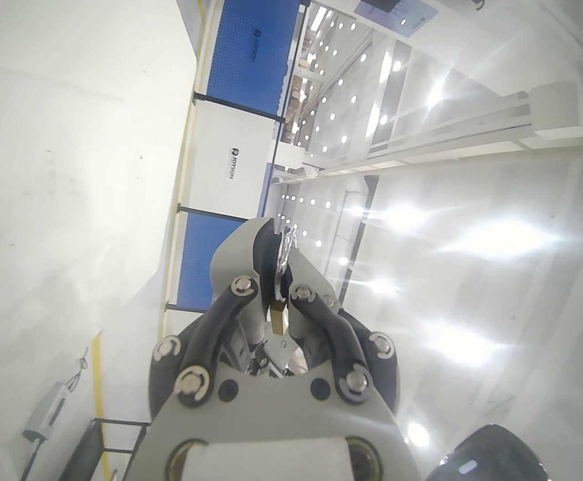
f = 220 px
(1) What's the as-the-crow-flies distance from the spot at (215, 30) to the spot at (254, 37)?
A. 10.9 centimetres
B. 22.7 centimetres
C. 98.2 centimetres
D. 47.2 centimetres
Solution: D
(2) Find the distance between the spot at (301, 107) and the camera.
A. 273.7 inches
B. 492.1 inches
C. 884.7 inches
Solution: A
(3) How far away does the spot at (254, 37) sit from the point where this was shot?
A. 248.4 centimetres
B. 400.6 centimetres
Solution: A
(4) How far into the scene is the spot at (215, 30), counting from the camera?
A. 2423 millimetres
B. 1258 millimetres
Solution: A
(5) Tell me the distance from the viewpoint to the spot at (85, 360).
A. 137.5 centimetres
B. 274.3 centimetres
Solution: A
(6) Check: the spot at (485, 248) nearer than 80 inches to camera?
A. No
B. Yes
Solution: A
